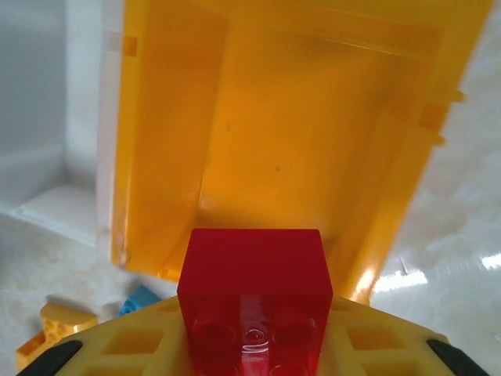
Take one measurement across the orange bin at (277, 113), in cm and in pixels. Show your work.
Real size ≈ 12.1 cm
Edge pixels: (118, 133), (430, 151)
Apparent size = √((430 − 118)² + (151 − 133)²) = 313 px
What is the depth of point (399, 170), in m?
0.10
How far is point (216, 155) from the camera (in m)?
0.20
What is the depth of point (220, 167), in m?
0.21
